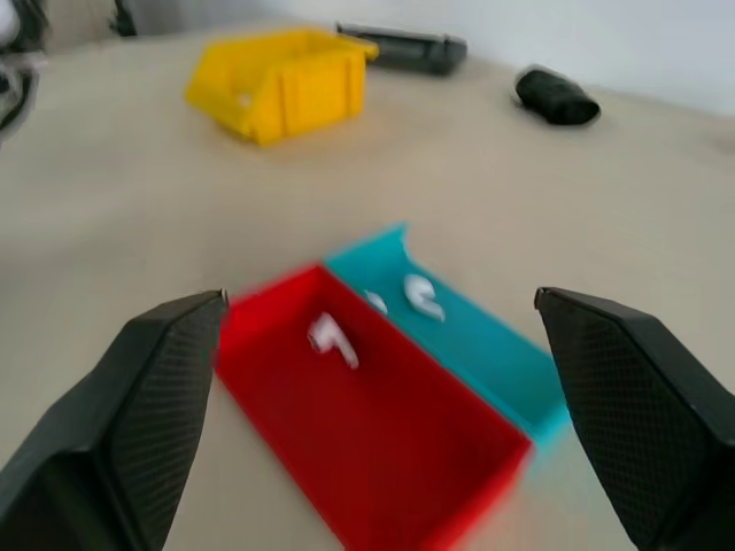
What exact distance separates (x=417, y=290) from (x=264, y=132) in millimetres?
265

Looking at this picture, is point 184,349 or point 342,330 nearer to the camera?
point 184,349

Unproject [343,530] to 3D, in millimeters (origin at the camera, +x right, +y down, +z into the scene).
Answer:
(-7, 99, 172)

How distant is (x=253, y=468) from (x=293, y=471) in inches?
0.70

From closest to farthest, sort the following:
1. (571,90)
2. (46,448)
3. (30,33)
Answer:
(46,448)
(30,33)
(571,90)

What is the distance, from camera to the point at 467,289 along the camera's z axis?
291 millimetres

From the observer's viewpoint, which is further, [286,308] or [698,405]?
[286,308]

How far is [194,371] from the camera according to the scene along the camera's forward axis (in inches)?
3.23

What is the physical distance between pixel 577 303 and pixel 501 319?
188 mm

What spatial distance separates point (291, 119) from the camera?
0.46 meters

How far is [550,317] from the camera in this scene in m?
0.10

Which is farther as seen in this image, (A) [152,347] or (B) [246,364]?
(B) [246,364]

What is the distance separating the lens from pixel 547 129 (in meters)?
0.51

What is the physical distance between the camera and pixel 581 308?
0.09 metres

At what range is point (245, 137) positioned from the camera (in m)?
0.48

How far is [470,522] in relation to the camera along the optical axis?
16.9 centimetres

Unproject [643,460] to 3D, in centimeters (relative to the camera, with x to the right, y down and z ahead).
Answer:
(4.2, 2.8, 6.7)

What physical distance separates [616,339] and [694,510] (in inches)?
0.99

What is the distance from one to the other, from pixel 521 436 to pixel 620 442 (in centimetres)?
10.9

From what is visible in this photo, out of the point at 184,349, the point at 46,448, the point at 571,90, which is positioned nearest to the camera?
the point at 46,448

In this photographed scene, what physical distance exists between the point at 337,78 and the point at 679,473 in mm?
479

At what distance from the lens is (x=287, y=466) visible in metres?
0.19

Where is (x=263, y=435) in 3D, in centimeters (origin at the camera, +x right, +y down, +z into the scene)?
(-4.5, 7.4, 20.7)
